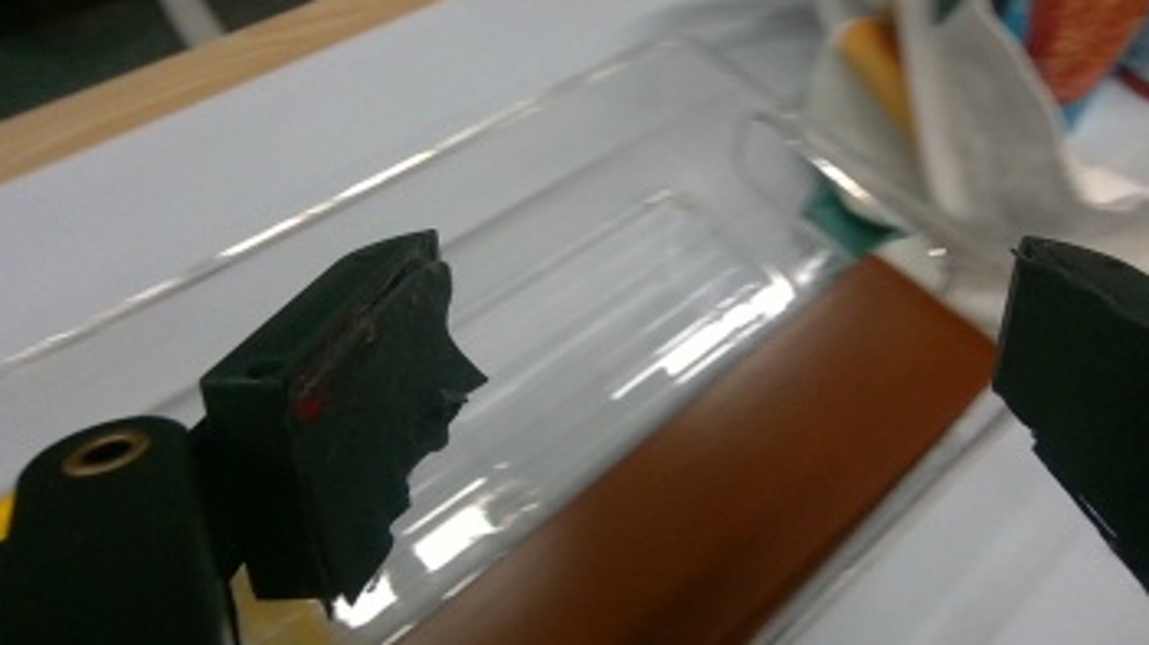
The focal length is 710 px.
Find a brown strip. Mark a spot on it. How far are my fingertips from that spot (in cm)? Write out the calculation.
Where the fingertips would meet: at (718, 299), depth ≈ 11.4 cm
Brown strip: at (669, 558), depth ≈ 15.4 cm
Forward = object depth - fingertip depth = 15.4 - 11.4 = 4.0 cm
Right of the fingertips ≈ -0.7 cm
Down from the fingertips ≈ 5.9 cm
Straight-line distance = √(forward² + right² + down²) = √(4.0² + (-0.7)² + 5.9²) = 7.2 cm
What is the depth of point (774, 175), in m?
0.309
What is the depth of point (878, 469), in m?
0.165
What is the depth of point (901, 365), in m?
0.182
